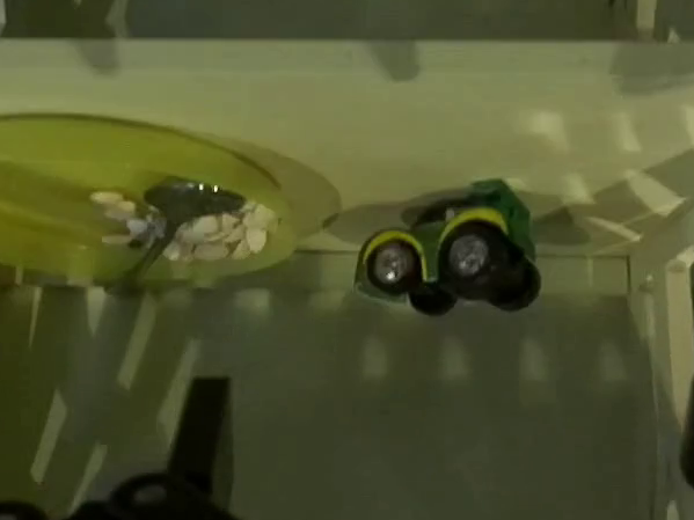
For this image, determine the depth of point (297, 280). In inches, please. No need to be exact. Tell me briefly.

20 in or so.

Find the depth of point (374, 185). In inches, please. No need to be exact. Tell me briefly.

15 in, roughly.

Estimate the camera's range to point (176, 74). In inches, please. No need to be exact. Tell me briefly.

Its depth is about 11 in.

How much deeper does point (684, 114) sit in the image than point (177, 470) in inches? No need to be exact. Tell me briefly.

Depth difference is 7 in.

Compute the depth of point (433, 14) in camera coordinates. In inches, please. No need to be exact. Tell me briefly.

21 in.

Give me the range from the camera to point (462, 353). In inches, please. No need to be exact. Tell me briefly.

Around 19 in.

